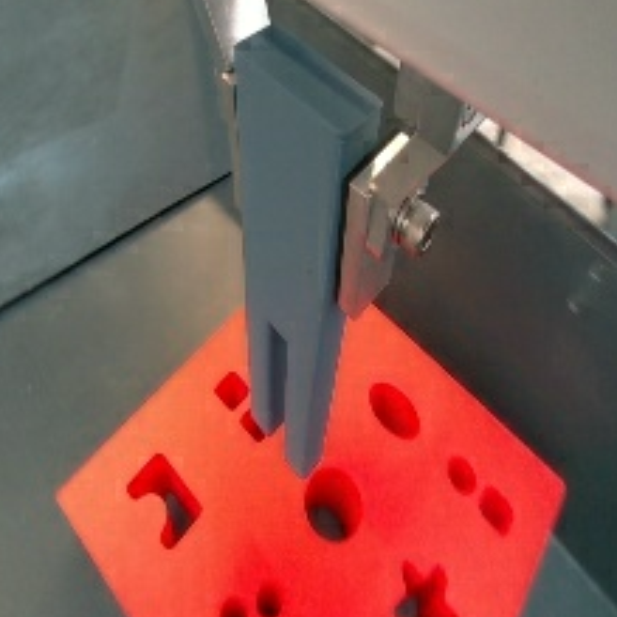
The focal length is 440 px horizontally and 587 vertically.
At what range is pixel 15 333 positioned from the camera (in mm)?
351

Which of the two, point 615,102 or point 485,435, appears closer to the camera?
point 615,102

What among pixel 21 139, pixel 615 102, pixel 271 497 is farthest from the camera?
pixel 21 139

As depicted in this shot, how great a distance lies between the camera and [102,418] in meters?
0.327

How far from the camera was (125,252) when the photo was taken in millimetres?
409

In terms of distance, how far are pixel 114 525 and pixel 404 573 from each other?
0.172 metres

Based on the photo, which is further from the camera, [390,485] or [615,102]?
[390,485]

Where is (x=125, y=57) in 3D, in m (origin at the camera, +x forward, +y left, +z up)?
(0.416, 0.176, 0.181)

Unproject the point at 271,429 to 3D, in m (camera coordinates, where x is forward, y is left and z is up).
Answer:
(0.221, 0.019, -0.046)

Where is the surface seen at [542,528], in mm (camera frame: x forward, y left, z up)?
(281, -148, -104)

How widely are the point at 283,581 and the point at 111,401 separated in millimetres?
178

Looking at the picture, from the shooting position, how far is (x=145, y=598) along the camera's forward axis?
230 mm

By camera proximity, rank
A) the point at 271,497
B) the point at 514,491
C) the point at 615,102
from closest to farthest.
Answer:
the point at 615,102 < the point at 271,497 < the point at 514,491

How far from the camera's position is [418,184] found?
10.6 centimetres

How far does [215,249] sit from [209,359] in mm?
138

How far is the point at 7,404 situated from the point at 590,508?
0.430 meters

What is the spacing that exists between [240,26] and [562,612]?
345 millimetres

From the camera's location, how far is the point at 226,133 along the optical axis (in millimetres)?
473

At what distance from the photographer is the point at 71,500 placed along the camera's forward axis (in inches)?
9.79

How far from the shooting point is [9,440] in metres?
0.309

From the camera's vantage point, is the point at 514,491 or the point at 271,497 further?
the point at 514,491

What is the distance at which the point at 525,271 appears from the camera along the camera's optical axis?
1.005 ft
